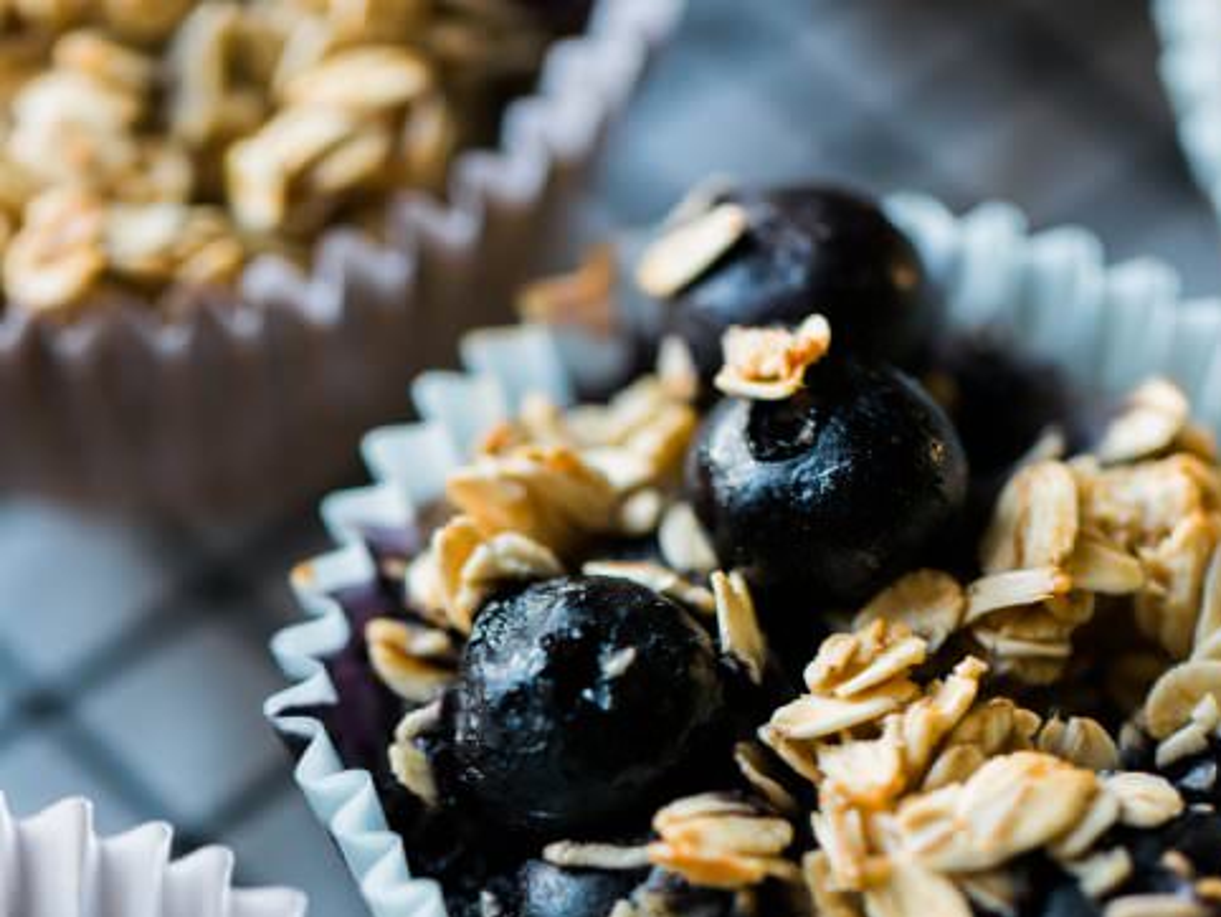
The real-world distance between the oat topping at (x=720, y=842) and the blueberry at (x=811, y=277) is approximately 41 mm.
The blueberry at (x=811, y=277) has a depth from the camera of 219 mm.
The estimated length of the blueberry at (x=811, y=277) is 17 mm.
